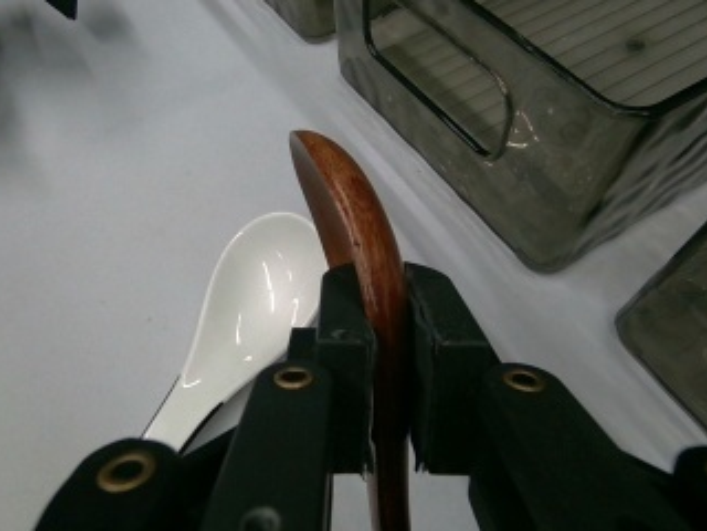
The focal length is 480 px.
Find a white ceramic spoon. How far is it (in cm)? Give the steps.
Pixel: (264, 293)
Edges: (214, 411), (297, 215)
Apparent size = √((297 − 214)² + (411 − 215)²) = 213 px
Real size ≈ 7.0 cm
Distance from the camera = focal length × real size ÷ apparent size = 480 × 7.0 ÷ 213 = 15.8 cm
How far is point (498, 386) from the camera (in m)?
0.066
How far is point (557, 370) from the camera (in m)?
0.156
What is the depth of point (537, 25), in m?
0.251
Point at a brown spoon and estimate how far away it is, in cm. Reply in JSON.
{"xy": [354, 228], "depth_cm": 9.0}
